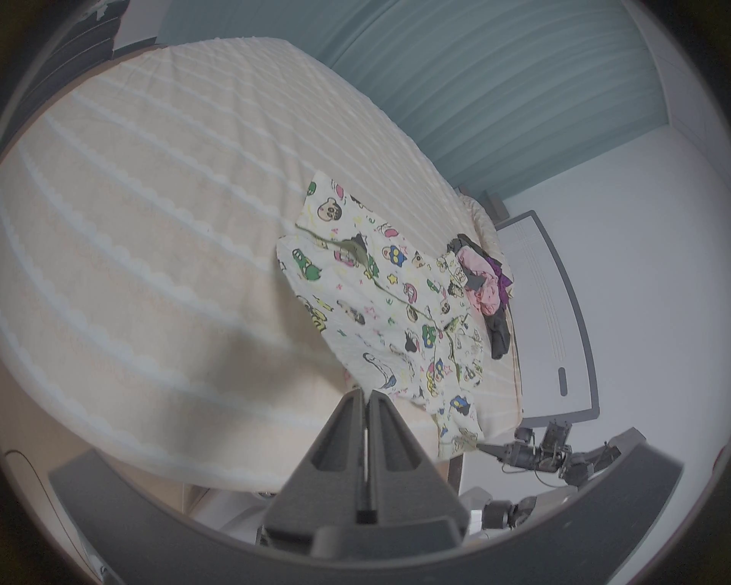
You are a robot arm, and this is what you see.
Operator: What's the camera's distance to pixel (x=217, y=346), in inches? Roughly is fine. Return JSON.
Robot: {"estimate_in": 6}
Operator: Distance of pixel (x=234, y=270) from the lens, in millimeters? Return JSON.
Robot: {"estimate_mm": 195}
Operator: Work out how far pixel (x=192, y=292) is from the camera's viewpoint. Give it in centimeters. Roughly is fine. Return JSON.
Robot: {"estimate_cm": 16}
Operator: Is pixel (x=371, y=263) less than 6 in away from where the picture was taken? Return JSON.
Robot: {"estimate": false}
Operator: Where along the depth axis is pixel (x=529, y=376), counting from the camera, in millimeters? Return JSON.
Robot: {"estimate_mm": 861}
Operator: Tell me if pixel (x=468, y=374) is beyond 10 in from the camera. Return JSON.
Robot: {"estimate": true}
